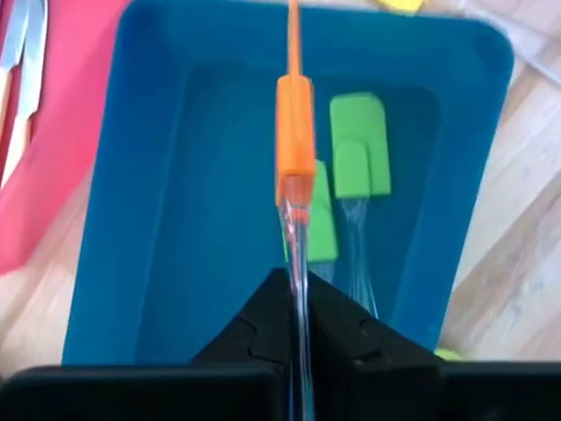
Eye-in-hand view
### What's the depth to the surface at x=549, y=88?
About 215 millimetres

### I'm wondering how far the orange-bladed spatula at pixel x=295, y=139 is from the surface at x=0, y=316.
About 319 millimetres

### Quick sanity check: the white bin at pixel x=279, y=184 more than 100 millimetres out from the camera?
White bin not found

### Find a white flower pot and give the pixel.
White flower pot not visible

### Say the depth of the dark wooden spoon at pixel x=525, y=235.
No dark wooden spoon in view

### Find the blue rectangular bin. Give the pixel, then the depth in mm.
x=153, y=152, 239 millimetres

